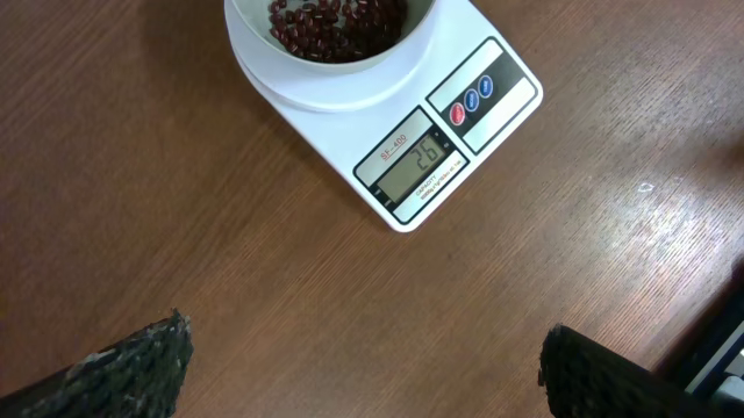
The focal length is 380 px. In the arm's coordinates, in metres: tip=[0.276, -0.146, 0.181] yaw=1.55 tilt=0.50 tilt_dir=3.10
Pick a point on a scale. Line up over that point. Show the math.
Scale: pixel (407, 121)
Going straight down, the gripper lands at: (367, 264)
Gap right in the image ≈ 0.028 m
Gap up in the image ≈ 0.104 m
Image right, in the arm's axes = (cos(yaw), sin(yaw)) = (cos(1.55), sin(1.55)) = (0.021, 1.000)
Image up, in the arm's axes = (-sin(yaw), cos(yaw)) = (-1.000, 0.021)
Move = gap right × image right + gap up × image up = 0.028 × (0.021, 1.000) + 0.104 × (-1.000, 0.021) = (-0.103, 0.030) m
Goal = tip + move = (0.276, -0.146) + (-0.103, 0.030) = (0.173, -0.116) m
Distance to move = √((-0.103)² + 0.030²) = 0.107 m
Lined up before the move (within 0.02 m)? 0.107 ≥ 0.02, so no
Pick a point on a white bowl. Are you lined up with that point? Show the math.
White bowl: pixel (416, 28)
Going straight down, the gripper lands at: (367, 264)
Gap right in the image ≈ 0.025 m
Gap up in the image ≈ 0.137 m
Image right, in the arm's axes = (cos(yaw), sin(yaw)) = (cos(1.55), sin(1.55)) = (0.021, 1.000)
Image up, in the arm's axes = (-sin(yaw), cos(yaw)) = (-1.000, 0.021)
Move = gap right × image right + gap up × image up = 0.025 × (0.021, 1.000) + 0.137 × (-1.000, 0.021) = (-0.136, 0.028) m
Goal = tip + move = (0.276, -0.146) + (-0.136, 0.028) = (0.140, -0.118) m
Distance to move = √((-0.136)² + 0.028²) = 0.139 m
Lined up (within 0.02 m)? 0.139 ≥ 0.02, so no
